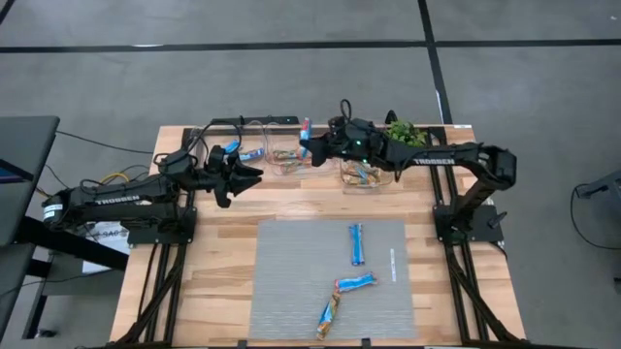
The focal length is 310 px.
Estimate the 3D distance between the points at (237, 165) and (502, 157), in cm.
62.9
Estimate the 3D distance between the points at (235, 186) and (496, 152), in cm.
62.0
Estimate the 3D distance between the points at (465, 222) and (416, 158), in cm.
31.7
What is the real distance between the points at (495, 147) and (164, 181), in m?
0.791
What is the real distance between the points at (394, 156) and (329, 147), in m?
0.172
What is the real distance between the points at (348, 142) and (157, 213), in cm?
58.0
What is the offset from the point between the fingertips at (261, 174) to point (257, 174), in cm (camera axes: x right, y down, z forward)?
-1.3, -0.3, 1.6
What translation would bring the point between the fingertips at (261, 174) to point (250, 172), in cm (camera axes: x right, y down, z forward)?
-3.0, -0.8, 1.5
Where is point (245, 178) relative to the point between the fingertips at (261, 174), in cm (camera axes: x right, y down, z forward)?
-3.6, 1.0, -3.0
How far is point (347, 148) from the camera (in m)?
0.809
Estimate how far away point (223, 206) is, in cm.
73.3
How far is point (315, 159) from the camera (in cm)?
78.3
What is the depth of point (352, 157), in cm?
81.3
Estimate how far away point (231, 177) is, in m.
0.746
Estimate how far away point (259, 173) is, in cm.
81.2
